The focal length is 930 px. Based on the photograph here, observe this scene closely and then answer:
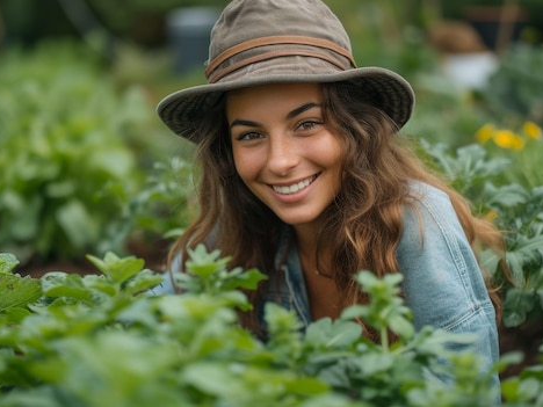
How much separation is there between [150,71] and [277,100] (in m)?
7.83

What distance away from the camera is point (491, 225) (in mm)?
2492

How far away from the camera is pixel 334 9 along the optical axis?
32.9ft

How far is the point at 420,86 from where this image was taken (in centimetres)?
642

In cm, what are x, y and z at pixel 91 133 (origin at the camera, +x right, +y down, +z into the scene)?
(-89, -34, 460)

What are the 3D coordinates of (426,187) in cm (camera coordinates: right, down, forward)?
(41, -4, 246)

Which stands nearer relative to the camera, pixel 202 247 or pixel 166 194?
pixel 202 247

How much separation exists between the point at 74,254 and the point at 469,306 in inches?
96.6

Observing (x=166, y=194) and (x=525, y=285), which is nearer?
(x=525, y=285)

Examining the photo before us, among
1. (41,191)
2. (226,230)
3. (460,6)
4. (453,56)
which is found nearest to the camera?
(226,230)

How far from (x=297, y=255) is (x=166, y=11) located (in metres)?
11.1

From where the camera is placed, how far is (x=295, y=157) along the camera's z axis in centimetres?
231

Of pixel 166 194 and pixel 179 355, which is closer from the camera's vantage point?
pixel 179 355

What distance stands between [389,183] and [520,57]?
3.93m

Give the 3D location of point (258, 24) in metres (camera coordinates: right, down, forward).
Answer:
(-0.03, -0.44, 2.30)

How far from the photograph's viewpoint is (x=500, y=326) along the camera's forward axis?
2.91 meters

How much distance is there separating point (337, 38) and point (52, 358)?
4.29 feet

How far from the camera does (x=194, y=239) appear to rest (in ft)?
8.67

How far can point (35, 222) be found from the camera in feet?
13.8

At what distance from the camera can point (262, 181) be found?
95.1 inches

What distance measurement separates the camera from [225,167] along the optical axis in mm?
2650

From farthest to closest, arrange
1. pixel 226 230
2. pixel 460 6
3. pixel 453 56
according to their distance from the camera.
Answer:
pixel 460 6 > pixel 453 56 > pixel 226 230

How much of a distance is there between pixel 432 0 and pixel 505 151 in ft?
25.9
